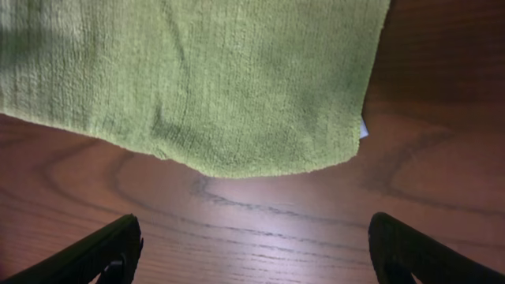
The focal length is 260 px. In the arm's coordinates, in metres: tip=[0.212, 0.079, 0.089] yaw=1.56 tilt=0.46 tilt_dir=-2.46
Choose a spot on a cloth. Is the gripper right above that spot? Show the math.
Cloth: at (216, 84)
Where the gripper would land: (291, 177)
Error right in the picture: about -0.060 m
Error up in the picture: about 0.070 m
Picture right, in the arm's axes = (cos(yaw), sin(yaw)) = (cos(1.56), sin(1.56)) = (0.011, 1.000)
Picture up, in the arm's axes = (-sin(yaw), cos(yaw)) = (-1.000, 0.011)
Move = error right * picture right + error up * picture up = -0.060 * (0.011, 1.000) + 0.070 * (-1.000, 0.011) = (-0.071, -0.059) m
Goal = tip + move = (0.212, 0.079) + (-0.071, -0.059) = (0.141, 0.020) m
Length of the move = sqrt((-0.071)^2 + (-0.059)^2) = 0.092 m
Lined up (within 0.02 m)? 0.092 >= 0.02, so no
